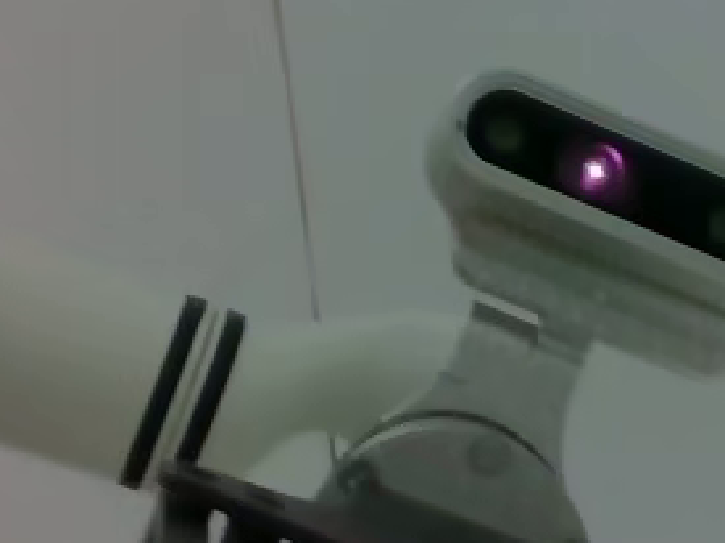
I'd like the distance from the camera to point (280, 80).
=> Its depth is about 796 millimeters.
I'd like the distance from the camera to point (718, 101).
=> Its depth is about 820 millimeters.
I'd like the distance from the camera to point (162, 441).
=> Its depth is about 446 millimeters.
